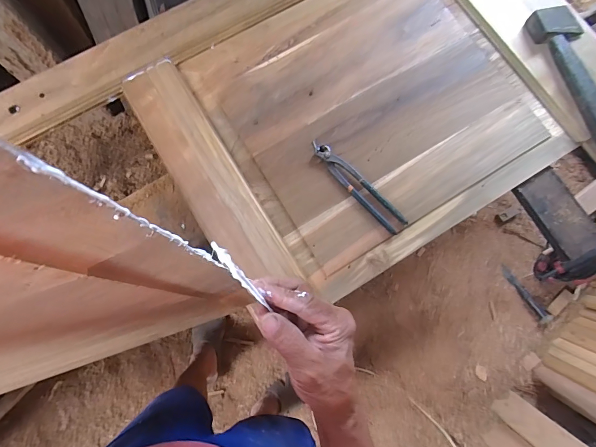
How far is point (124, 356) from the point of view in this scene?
1262 millimetres

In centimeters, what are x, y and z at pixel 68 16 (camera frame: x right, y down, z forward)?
(-59.7, -53.9, 96.6)

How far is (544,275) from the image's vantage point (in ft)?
3.928

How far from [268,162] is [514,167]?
471mm

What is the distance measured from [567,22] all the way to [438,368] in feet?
3.364

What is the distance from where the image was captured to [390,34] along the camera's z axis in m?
0.748

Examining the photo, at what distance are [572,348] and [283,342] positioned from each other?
1.225 metres

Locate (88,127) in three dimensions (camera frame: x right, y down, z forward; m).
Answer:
(-0.636, -0.291, 1.117)

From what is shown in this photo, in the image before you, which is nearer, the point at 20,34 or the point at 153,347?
the point at 20,34

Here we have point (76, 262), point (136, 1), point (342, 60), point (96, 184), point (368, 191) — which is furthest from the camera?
point (96, 184)

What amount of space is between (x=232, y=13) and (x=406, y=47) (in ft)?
1.227

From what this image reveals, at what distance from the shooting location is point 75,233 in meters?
0.177

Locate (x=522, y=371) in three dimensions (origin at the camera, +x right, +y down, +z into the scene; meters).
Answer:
(0.754, 0.499, 1.171)

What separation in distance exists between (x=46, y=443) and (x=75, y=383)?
0.211 meters

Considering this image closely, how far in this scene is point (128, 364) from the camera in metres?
1.264

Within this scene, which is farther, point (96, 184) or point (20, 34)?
point (96, 184)

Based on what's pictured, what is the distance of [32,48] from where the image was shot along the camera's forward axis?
3.031 feet

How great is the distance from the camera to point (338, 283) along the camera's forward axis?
66.0cm

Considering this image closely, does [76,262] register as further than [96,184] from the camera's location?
No

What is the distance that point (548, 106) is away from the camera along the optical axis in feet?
2.293

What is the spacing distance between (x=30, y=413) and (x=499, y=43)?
1716 mm

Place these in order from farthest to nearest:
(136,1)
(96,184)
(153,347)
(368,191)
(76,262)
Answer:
(153,347)
(96,184)
(136,1)
(368,191)
(76,262)

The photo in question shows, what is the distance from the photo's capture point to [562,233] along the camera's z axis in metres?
0.661
